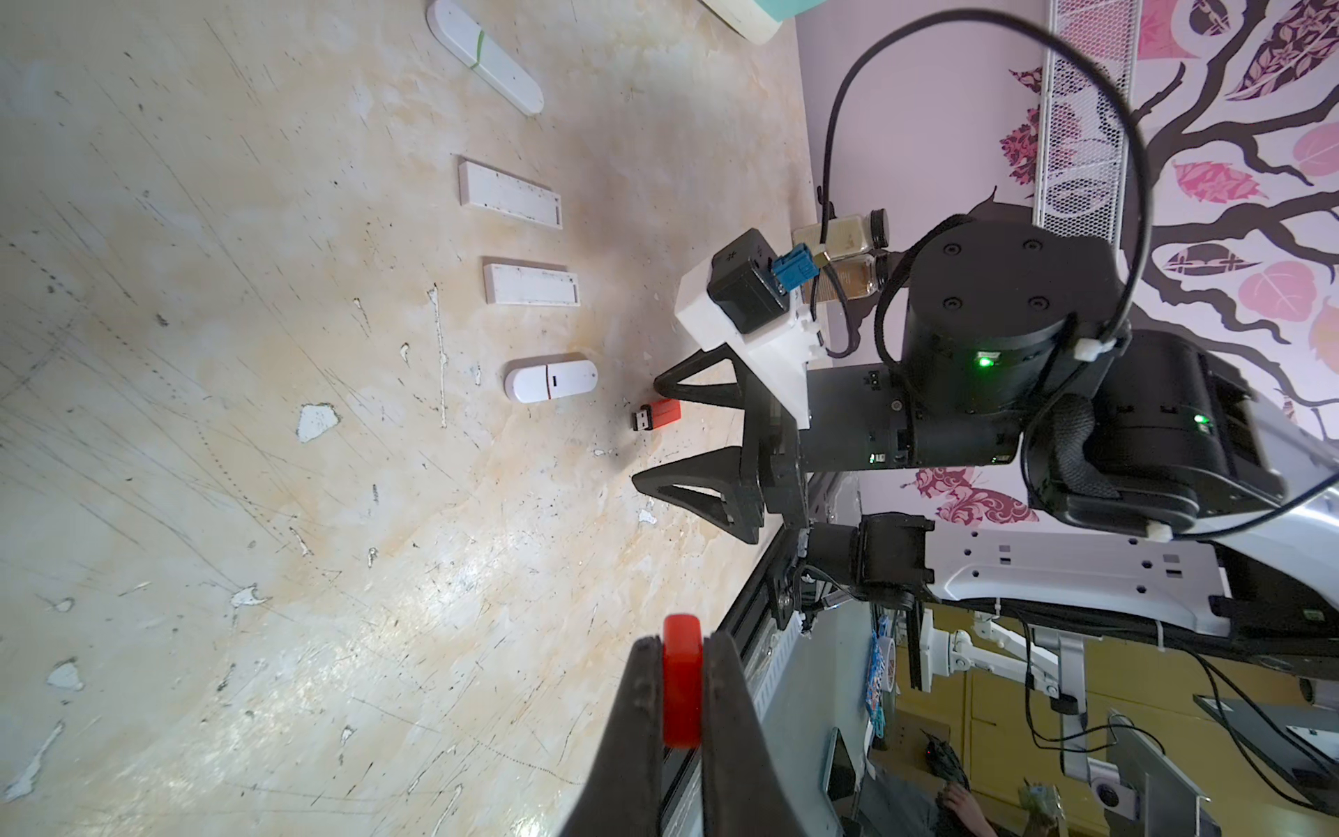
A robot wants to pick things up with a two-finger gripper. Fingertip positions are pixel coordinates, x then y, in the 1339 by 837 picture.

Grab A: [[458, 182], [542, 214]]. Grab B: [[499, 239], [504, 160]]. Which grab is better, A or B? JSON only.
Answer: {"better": "B", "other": "finger_hits_object"}

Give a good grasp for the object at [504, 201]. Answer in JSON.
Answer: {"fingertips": [[508, 158], [514, 243]]}

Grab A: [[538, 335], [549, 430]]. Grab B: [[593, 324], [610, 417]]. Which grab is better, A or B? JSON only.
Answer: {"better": "A", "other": "misses"}

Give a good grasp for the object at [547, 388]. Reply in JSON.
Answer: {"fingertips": [[539, 324], [553, 440]]}

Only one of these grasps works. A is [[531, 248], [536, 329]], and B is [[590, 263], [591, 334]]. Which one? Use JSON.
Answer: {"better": "A", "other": "misses"}

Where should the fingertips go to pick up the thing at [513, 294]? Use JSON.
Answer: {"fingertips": [[527, 248], [537, 329]]}

